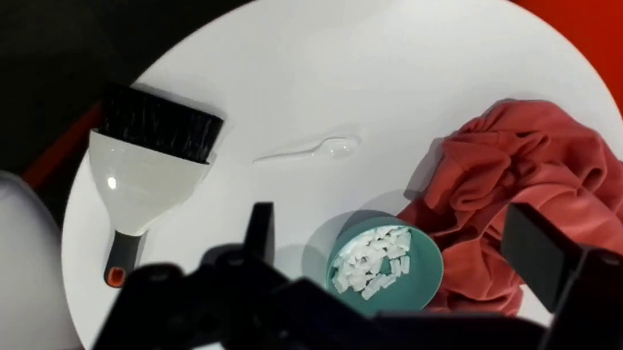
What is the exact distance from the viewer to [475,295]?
63.6 centimetres

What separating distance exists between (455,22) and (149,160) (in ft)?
1.418

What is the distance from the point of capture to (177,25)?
49.78 inches

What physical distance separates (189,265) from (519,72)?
0.550 meters

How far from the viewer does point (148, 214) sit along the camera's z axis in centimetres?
56.3

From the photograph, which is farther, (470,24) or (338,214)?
(338,214)

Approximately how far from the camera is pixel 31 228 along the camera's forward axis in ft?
2.410

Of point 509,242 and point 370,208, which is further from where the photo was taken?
point 370,208

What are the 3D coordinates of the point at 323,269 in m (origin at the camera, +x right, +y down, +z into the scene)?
(0.019, 0.149, 0.673)

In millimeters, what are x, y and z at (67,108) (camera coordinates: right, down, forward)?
(-764, -208, 1325)

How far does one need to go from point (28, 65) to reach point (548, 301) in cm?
149.9

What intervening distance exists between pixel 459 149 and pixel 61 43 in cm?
119.9

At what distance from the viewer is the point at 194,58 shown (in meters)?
0.520

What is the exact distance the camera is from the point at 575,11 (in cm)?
89.5

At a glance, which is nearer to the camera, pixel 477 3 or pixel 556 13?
pixel 477 3

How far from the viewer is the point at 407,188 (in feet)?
2.105

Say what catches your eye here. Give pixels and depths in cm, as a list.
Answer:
- white round table [351,65]: 55.5 cm
- green bowl [423,274]: 64.8 cm
- white spoon [333,146]: 59.6 cm

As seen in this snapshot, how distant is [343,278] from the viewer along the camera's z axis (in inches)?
25.59
